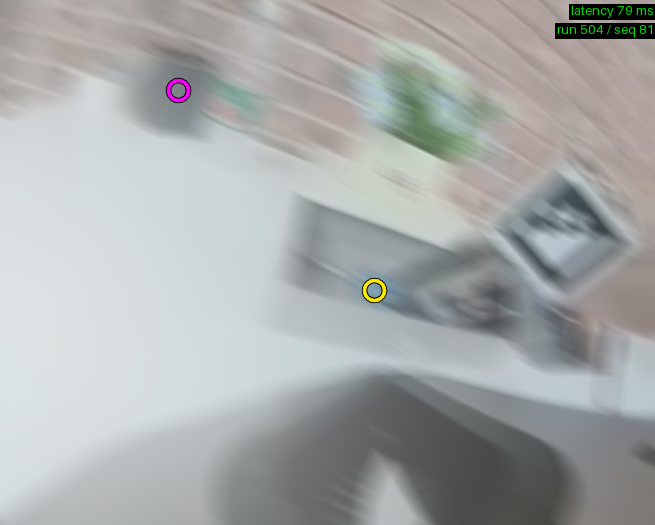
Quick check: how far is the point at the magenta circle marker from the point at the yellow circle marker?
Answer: 395 millimeters.
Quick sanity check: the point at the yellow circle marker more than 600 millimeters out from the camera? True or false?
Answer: False.
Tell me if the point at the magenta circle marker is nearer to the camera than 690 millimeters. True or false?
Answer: True.
